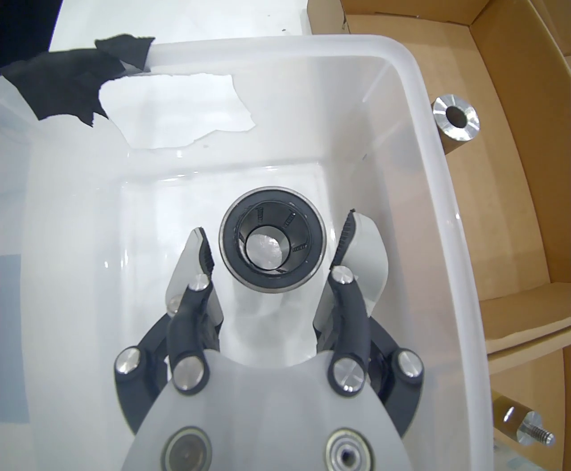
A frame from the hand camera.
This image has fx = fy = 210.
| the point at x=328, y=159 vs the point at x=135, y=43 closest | the point at x=135, y=43 |
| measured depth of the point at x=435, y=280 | 85 millimetres |
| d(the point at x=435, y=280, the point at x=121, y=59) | 155 millimetres |
